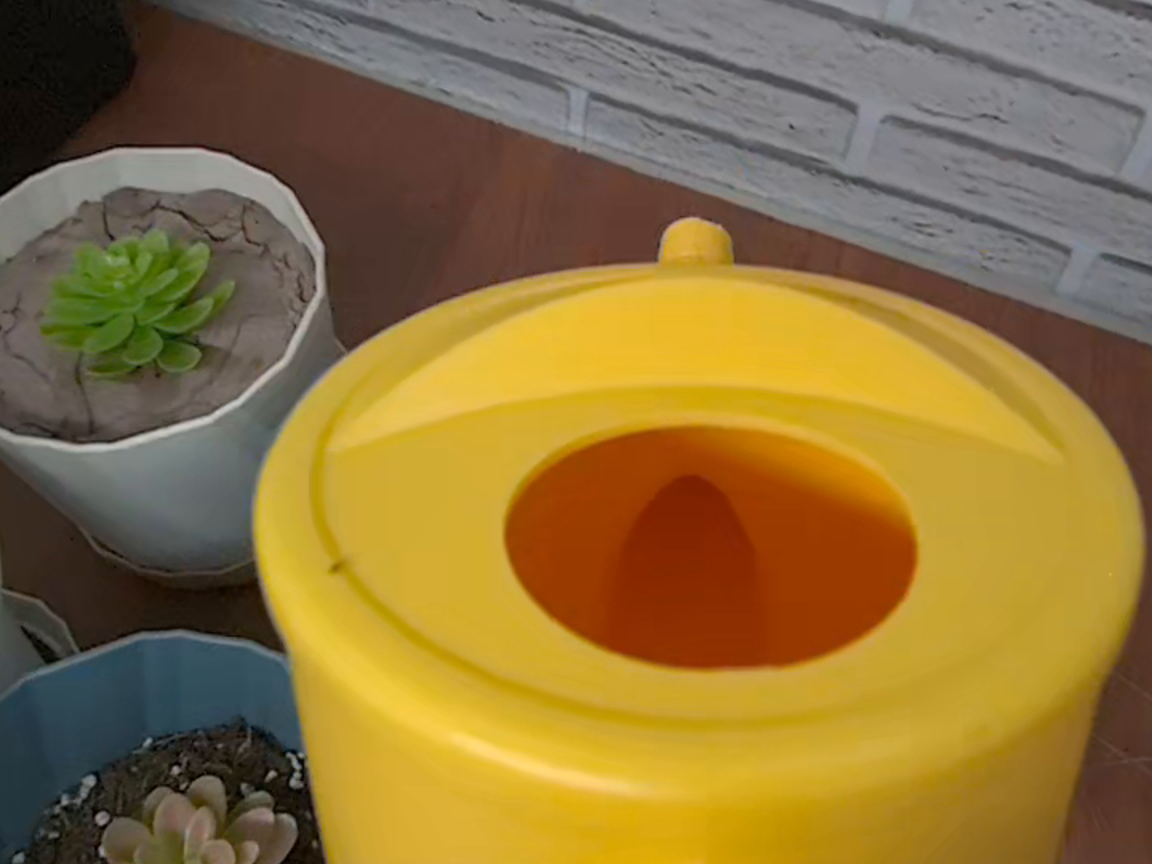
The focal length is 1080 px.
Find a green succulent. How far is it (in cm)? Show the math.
Pixel: (122, 311)
Edges: (100, 376), (169, 236)
Apparent size = √((169 − 100)² + (376 − 236)²) = 156 px
Real size ≈ 5.4 cm
Depth = focal length × real size / apparent size = 1080 × 5.4 / 156 = 37.4 cm
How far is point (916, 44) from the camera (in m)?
0.565
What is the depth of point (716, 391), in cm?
12.3
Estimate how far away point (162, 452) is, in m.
0.368
